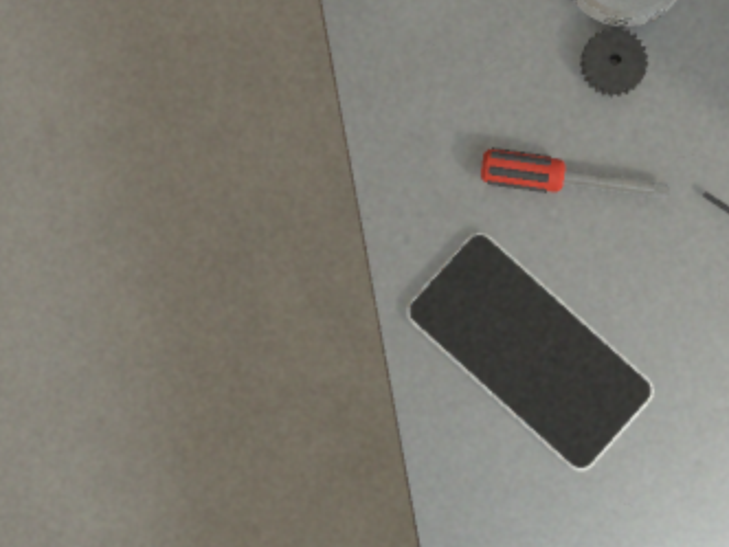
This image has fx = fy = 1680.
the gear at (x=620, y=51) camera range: 1.10 m
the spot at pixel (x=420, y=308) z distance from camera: 1.11 m
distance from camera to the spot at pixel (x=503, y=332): 1.10 m
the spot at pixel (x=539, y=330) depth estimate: 1.10 m
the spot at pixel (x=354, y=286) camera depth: 1.96 m
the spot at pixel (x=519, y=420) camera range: 1.10 m
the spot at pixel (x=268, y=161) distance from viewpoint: 1.98 m
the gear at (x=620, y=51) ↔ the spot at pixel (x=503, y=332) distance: 0.20 m
